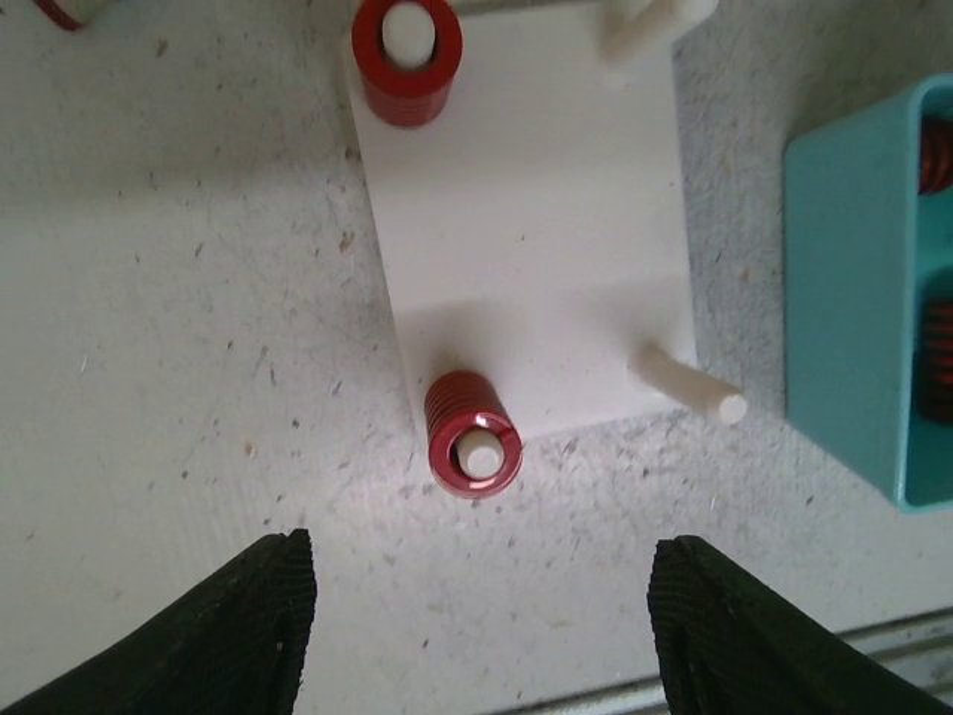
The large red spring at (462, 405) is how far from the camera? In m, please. about 0.186 m
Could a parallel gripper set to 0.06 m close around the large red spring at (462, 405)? yes
